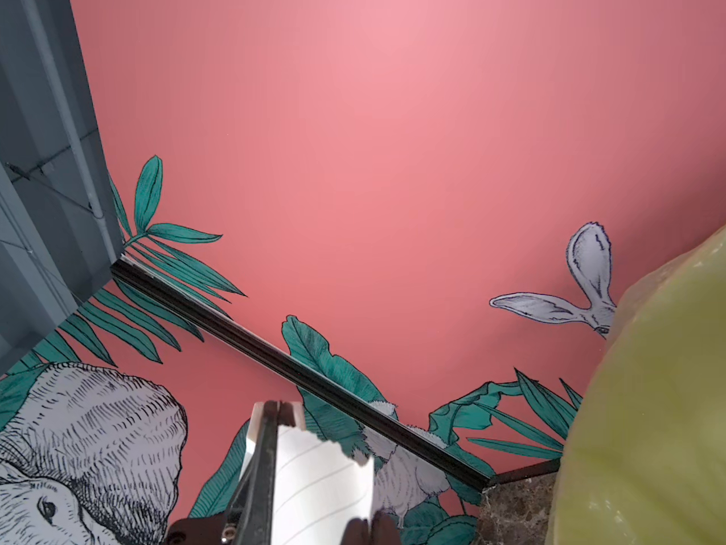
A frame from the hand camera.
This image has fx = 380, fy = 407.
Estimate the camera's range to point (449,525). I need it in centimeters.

78.0 centimeters.

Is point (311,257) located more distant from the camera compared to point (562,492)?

Yes.

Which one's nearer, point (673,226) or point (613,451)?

Point (613,451).

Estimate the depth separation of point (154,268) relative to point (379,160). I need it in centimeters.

38.1 centimeters.

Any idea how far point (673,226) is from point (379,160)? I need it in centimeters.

30.2 centimeters.

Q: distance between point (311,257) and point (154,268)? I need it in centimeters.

43.6 centimeters.

